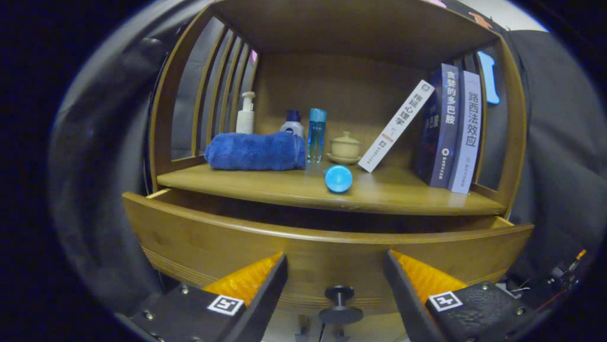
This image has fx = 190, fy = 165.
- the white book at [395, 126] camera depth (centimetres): 32.9
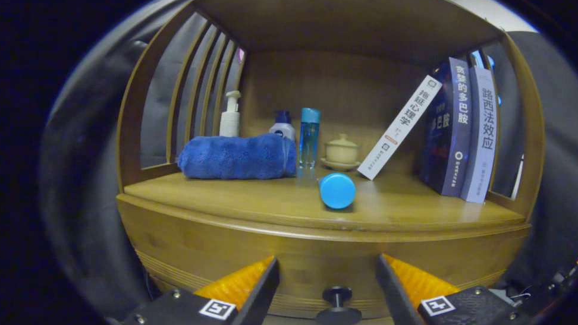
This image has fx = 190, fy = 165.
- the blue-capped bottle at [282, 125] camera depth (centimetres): 42.9
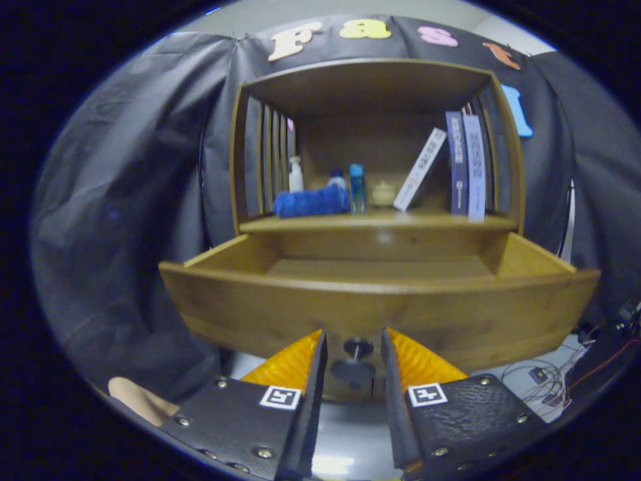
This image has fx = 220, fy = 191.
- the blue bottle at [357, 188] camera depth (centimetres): 58.7
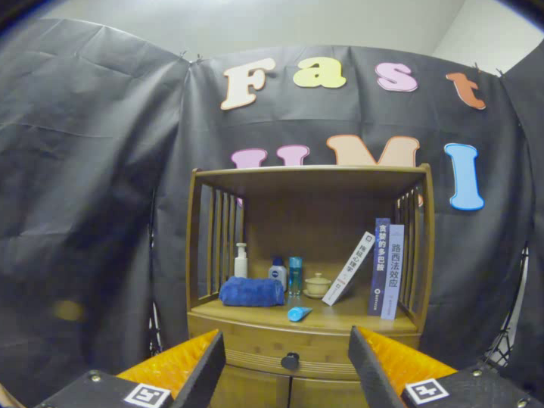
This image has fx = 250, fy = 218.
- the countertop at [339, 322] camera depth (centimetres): 47.5
